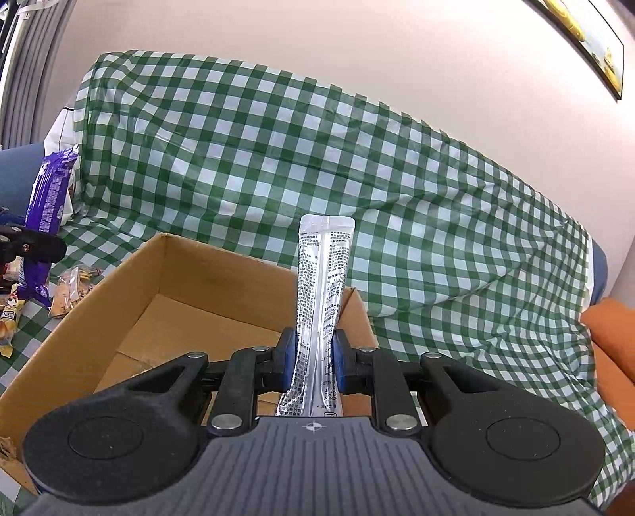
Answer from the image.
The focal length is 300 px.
What's the depth of point x=393, y=166 in this frame?
A) 137 centimeters
B) 63 centimeters
B
So how far away from us is point x=325, y=372 in this picture?
A) 6 centimeters
B) 12 centimeters
C) 8 centimeters
D) 4 centimeters
B
From this vantage point, how far off is point x=466, y=148?
A) 67 centimeters
B) 37 centimeters
C) 21 centimeters
A
Straight-line distance, point x=160, y=45 to point x=453, y=178?
A) 45 centimeters
B) 177 centimeters
C) 90 centimeters
D) 23 centimeters
C
Note to self: check how much farther point x=152, y=169 is from the camera than point x=131, y=281.
A) 13 centimeters
B) 45 centimeters
C) 24 centimeters
D) 7 centimeters
C
How far is point x=393, y=166 away from point x=131, y=281?
A) 37 centimeters
B) 57 centimeters
B
Looking at this photo, what's the depth of point x=453, y=178?
A) 137 centimeters
B) 285 centimeters
C) 66 centimeters
C
How much distance separates the camera from point x=160, y=45?
A) 108 centimeters
B) 59 centimeters
B
